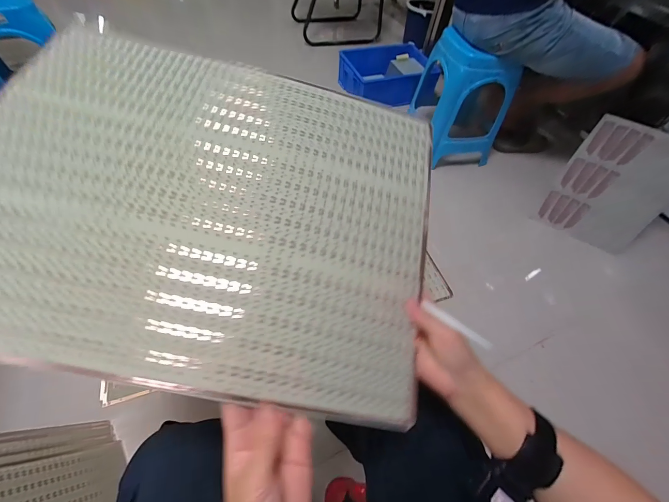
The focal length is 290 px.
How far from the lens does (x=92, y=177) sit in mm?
308

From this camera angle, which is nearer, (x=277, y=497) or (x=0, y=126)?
(x=277, y=497)

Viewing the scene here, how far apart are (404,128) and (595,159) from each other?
1054mm

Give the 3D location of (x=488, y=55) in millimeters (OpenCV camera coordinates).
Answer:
(530, -672, 1015)

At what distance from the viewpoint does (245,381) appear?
0.854 ft

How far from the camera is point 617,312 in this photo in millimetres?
1113

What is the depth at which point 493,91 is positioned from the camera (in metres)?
1.32

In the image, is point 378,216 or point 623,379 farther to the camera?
point 623,379

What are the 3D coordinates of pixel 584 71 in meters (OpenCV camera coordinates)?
(0.853, -0.613, 1.006)

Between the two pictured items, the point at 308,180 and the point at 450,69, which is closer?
the point at 308,180

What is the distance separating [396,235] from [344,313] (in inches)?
4.63

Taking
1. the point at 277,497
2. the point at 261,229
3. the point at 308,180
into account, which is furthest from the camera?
the point at 308,180

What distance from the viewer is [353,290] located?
31.6 cm

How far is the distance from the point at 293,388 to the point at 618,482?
31.5cm

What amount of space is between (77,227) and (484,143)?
1420mm

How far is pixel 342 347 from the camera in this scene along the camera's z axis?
294mm

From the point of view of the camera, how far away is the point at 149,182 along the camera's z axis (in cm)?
31.6

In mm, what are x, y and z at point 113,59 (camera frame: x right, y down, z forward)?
(-284, -247, 380)

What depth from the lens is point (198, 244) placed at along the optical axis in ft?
0.97

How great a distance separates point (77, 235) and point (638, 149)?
57.95 inches

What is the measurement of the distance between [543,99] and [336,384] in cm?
155.2

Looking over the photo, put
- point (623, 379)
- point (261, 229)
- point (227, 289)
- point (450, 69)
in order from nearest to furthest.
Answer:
1. point (227, 289)
2. point (261, 229)
3. point (623, 379)
4. point (450, 69)

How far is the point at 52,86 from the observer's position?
0.35 m
